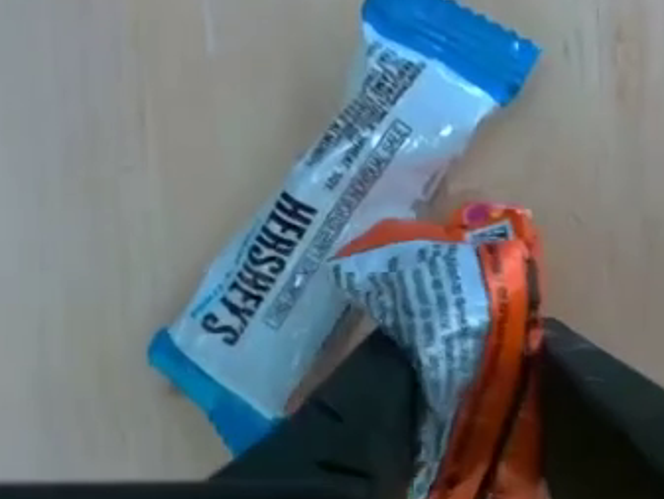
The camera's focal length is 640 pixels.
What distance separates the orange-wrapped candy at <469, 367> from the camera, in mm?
87
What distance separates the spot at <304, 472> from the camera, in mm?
61
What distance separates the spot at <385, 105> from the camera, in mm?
115
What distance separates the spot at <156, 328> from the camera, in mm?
139
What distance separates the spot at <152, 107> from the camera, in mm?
144
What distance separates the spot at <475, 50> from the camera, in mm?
111
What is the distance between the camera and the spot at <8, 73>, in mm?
154
